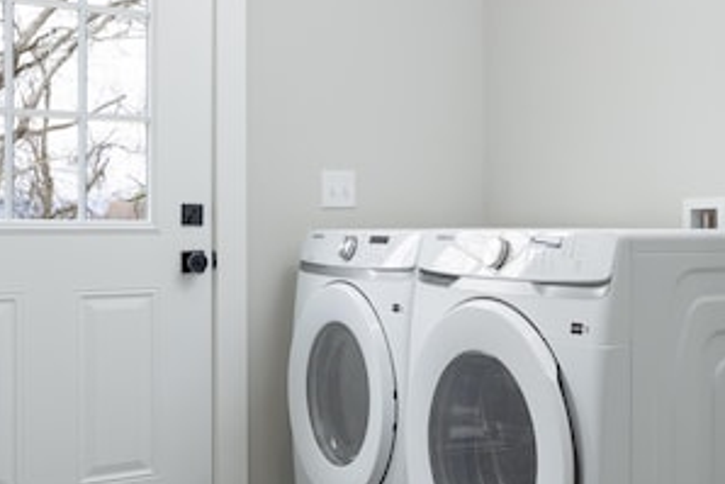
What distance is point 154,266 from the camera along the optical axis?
2566 mm

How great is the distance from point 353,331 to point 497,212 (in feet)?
3.06

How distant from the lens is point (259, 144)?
271 centimetres

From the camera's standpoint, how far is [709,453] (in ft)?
5.20

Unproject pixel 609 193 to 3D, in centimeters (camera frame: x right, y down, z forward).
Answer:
(68, -13, 252)

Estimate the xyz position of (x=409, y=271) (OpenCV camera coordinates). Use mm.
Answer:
(107, 64, 2073)

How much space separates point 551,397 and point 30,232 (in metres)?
1.47

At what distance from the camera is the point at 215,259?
2634mm

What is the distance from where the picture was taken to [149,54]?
2568 millimetres

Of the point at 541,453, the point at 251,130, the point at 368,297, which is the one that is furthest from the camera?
the point at 251,130

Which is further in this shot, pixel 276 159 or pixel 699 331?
pixel 276 159

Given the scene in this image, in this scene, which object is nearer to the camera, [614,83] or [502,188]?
[614,83]

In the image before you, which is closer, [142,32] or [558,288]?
[558,288]

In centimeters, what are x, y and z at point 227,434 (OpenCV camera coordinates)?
(-37, 53, 266)

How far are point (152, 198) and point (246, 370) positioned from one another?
55 centimetres

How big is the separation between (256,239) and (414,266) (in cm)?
78

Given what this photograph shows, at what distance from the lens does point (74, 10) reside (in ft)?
8.16

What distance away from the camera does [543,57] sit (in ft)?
9.16

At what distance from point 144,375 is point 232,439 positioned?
31 centimetres

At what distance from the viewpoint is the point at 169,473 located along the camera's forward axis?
8.52 feet

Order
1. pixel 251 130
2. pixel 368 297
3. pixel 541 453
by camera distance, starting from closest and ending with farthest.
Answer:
1. pixel 541 453
2. pixel 368 297
3. pixel 251 130

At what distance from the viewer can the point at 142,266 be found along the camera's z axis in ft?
8.38

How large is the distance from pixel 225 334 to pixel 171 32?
2.73 feet
